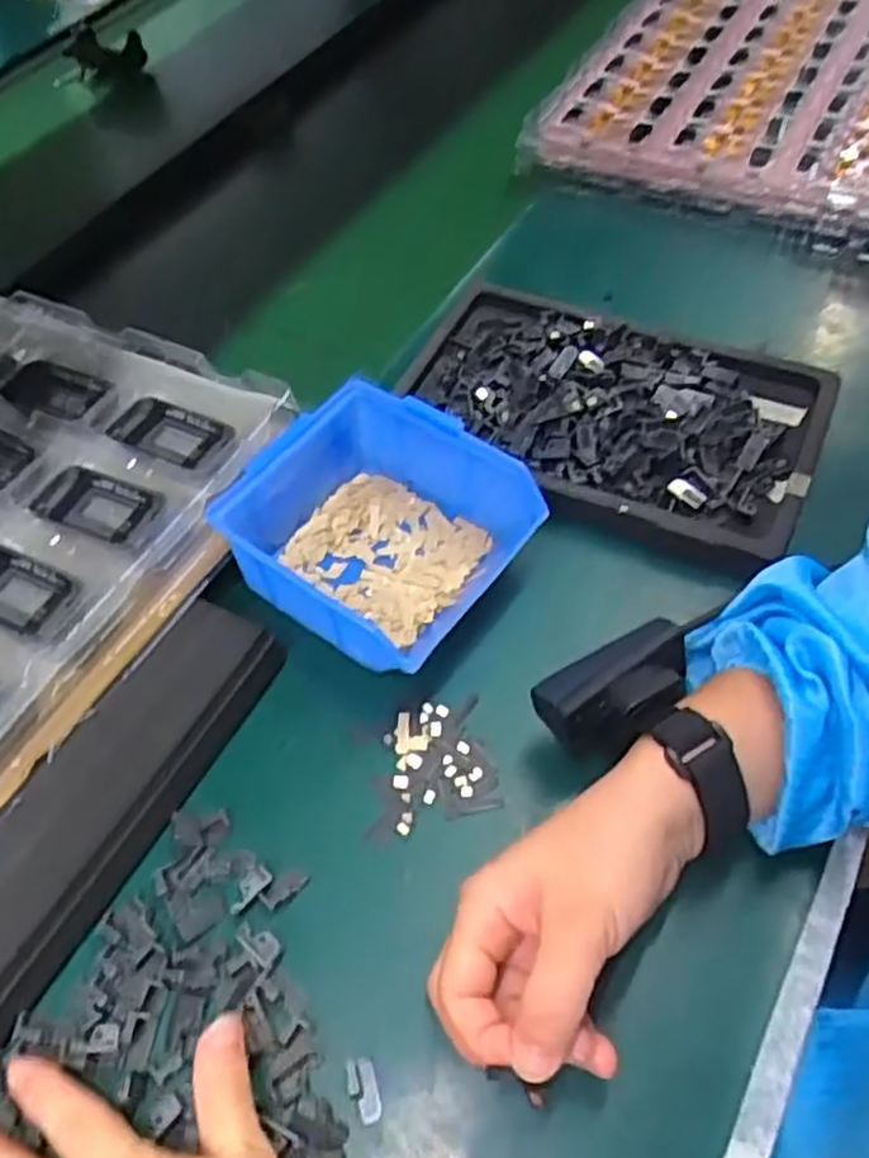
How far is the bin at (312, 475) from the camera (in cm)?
45.5
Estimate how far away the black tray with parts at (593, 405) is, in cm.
51.6
